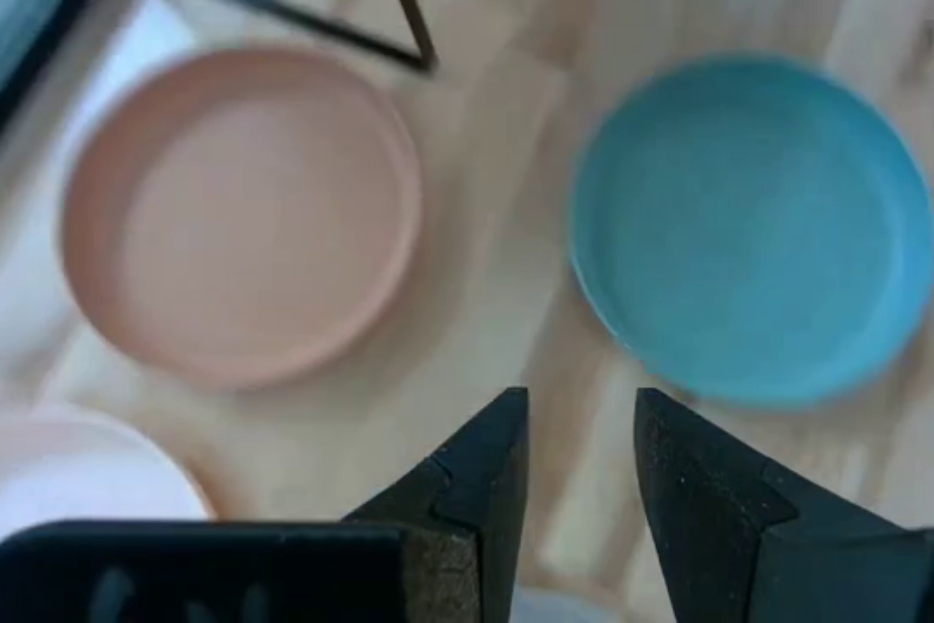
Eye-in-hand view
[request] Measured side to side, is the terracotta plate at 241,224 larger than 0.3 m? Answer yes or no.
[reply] no
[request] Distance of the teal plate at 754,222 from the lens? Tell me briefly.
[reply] About 0.301 m from the camera.
